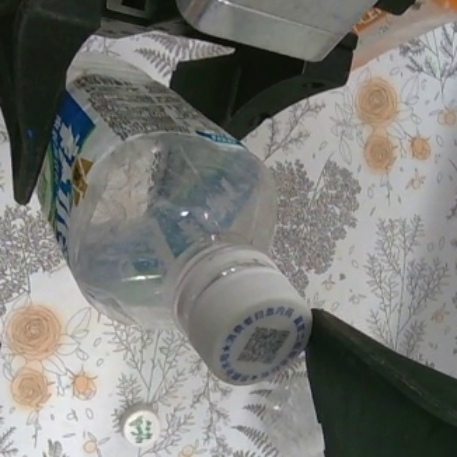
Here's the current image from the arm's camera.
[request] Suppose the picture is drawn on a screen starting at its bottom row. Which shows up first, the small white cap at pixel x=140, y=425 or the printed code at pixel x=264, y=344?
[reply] the small white cap
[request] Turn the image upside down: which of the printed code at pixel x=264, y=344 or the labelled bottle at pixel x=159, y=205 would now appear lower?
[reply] the labelled bottle
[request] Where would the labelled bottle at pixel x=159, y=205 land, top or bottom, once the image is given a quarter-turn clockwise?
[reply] top
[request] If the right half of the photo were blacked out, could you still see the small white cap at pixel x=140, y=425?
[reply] yes
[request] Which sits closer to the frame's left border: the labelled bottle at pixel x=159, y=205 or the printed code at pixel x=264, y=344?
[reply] the labelled bottle
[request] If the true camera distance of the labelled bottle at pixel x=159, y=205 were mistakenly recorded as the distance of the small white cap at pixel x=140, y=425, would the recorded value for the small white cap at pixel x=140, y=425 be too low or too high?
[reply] too low
